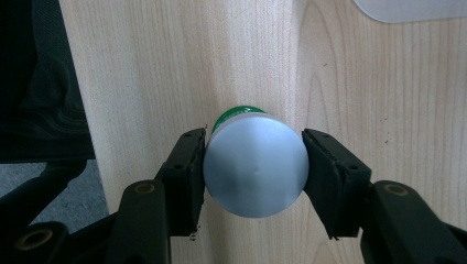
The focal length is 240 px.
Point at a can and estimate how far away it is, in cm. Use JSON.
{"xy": [253, 167], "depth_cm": 8.6}
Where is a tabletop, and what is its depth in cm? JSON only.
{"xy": [166, 66], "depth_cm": 13.2}
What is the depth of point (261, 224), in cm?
15.2
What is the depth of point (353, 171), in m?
0.070
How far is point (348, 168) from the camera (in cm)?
7.1
